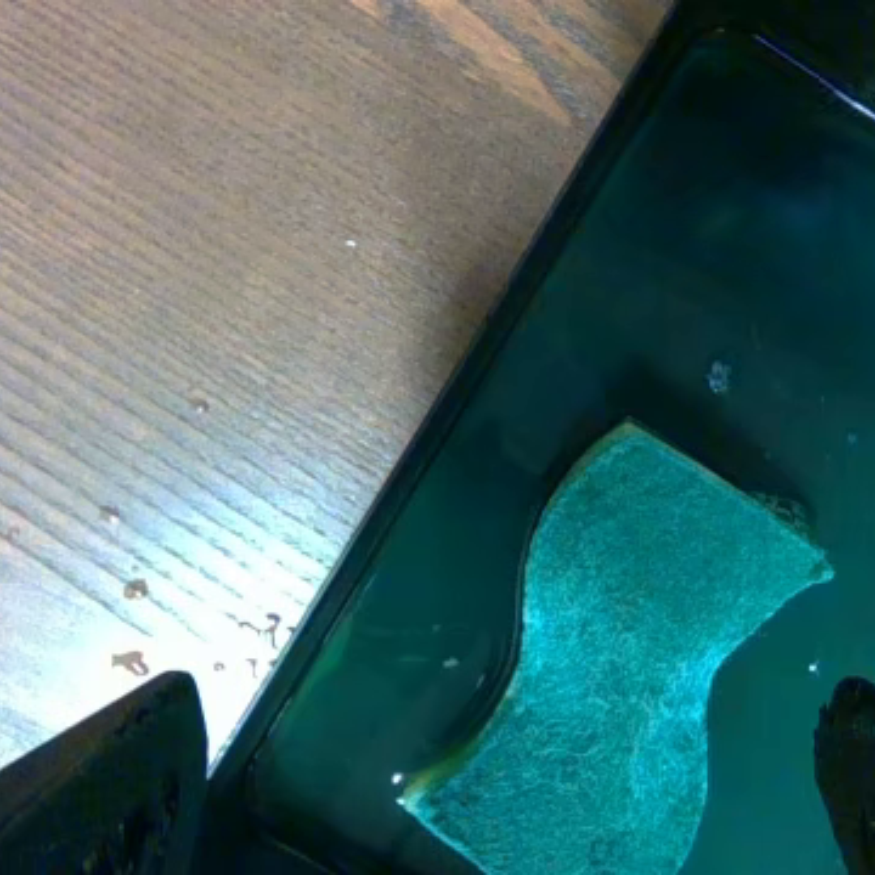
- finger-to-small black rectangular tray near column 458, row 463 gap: 0.13 m
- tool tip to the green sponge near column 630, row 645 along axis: 0.09 m
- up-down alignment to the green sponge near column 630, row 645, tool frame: down by 0.06 m
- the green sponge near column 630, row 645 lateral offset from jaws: right by 0.03 m
